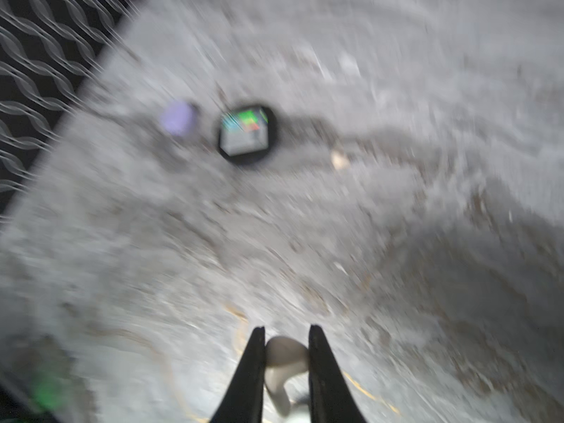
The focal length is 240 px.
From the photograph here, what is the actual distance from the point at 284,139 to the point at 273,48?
0.156m

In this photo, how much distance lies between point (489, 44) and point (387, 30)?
12.1 centimetres

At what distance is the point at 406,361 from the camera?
0.667ft

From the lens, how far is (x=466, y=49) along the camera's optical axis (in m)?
0.276

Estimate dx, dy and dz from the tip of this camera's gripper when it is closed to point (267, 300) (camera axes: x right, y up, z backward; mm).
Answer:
(-19, -38, -154)

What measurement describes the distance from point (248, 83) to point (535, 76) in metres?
0.344

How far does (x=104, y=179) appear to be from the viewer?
14.33 inches

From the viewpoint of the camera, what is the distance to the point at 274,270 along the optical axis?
257 mm

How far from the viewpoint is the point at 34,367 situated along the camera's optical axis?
297mm

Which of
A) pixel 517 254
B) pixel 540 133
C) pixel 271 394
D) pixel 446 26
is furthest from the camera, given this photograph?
pixel 446 26

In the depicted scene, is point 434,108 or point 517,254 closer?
point 517,254

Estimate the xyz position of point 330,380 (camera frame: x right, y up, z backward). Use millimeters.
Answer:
(14, -45, -68)

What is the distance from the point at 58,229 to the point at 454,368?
50.8 centimetres

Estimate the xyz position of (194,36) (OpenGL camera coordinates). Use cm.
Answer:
(-15.3, 28.7, -41.4)

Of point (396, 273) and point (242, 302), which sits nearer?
point (396, 273)

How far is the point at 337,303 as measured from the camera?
23.1 centimetres

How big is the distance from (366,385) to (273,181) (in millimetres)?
213

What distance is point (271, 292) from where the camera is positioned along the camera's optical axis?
251 millimetres

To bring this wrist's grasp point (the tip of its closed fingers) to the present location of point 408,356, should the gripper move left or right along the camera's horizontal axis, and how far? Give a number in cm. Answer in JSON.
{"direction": "right", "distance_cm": 10.7}

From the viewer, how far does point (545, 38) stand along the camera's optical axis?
25.6 cm

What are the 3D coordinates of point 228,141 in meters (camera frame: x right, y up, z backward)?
(-0.067, 0.083, -0.298)

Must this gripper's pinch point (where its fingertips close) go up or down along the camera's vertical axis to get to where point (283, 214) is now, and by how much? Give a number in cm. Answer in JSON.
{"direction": "up", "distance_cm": 4.6}

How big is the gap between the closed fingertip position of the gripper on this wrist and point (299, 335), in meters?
0.151

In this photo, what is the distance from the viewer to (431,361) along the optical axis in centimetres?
19.9

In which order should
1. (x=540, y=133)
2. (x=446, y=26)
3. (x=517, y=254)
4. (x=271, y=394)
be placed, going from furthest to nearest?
(x=446, y=26) → (x=540, y=133) → (x=517, y=254) → (x=271, y=394)

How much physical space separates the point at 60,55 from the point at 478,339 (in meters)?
0.744

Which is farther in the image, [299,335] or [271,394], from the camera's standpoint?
[299,335]
